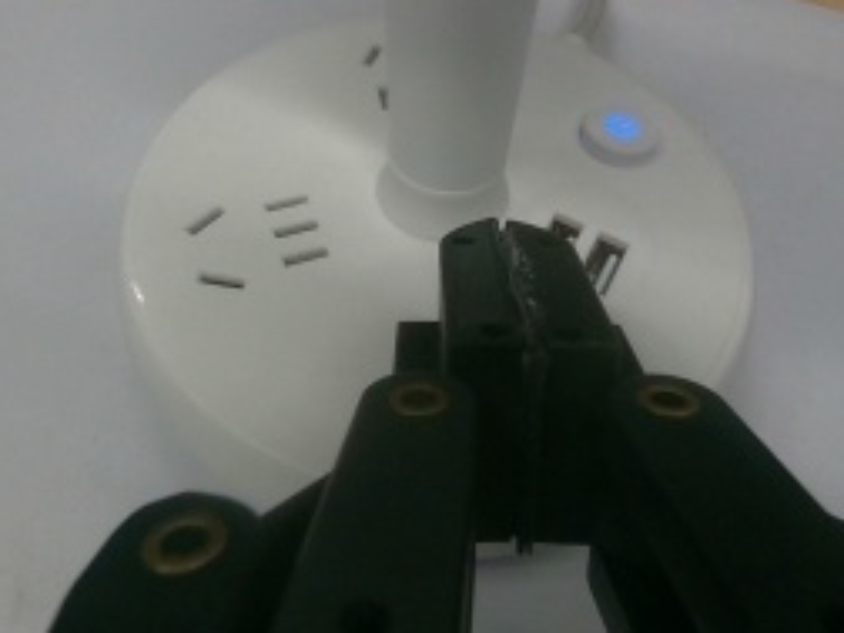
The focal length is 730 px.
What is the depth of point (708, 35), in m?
0.228
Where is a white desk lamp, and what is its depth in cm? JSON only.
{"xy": [410, 125], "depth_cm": 11.7}
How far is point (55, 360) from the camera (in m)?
0.143
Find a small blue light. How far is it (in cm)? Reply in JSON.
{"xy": [624, 125], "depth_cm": 14.9}
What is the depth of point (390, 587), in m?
0.050
